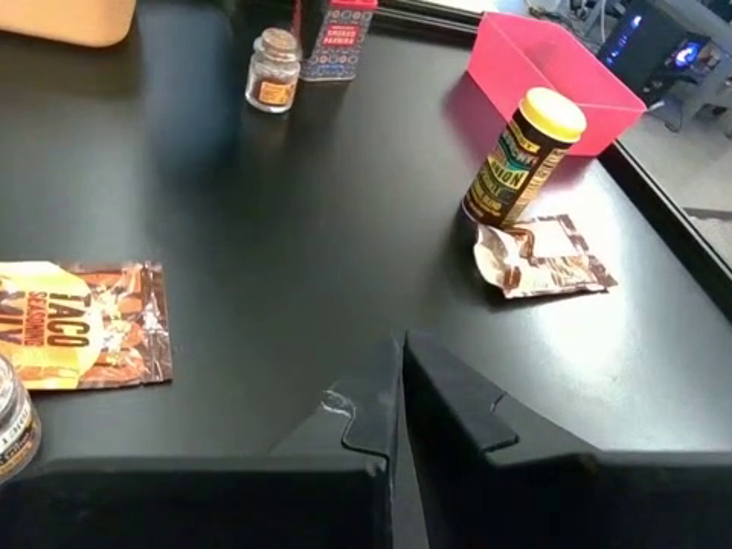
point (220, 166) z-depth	368 millimeters
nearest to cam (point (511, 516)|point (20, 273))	point (511, 516)
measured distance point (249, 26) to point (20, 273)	378 millimeters
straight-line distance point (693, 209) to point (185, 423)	2779 millimeters
